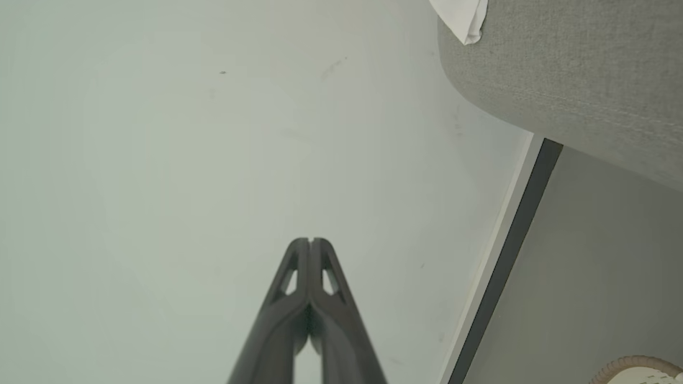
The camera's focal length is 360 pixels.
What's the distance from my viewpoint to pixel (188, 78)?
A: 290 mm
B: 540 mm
B

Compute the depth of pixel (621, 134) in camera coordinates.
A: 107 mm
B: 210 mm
B

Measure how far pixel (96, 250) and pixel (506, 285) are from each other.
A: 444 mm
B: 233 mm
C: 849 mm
C

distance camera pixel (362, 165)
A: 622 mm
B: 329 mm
A

